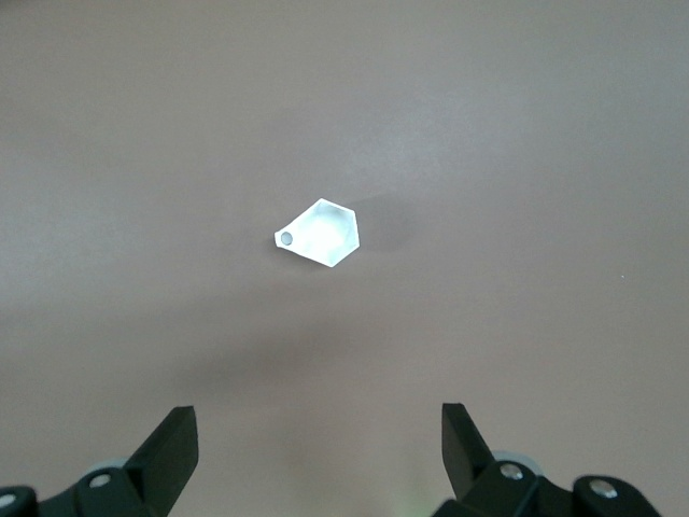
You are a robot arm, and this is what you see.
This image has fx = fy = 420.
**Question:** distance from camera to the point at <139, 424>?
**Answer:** 66.0 centimetres.

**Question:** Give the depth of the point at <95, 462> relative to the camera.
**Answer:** 66.8 centimetres.

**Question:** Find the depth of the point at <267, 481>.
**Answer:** 67.0 centimetres.

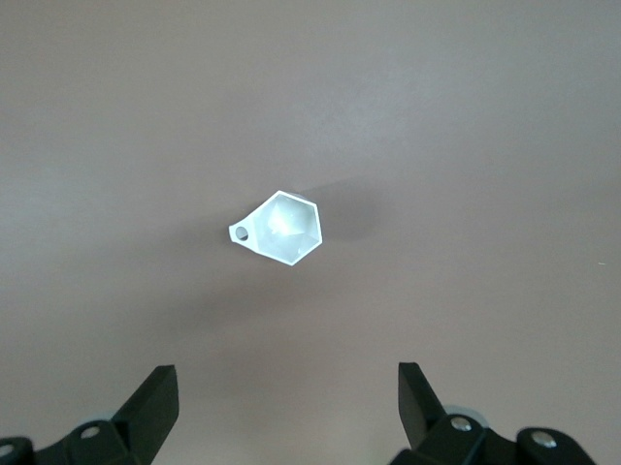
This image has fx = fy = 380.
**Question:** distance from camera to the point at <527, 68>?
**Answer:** 47.0 centimetres.

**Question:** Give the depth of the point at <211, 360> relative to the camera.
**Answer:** 55.2 centimetres.

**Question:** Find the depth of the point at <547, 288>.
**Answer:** 52.5 centimetres.

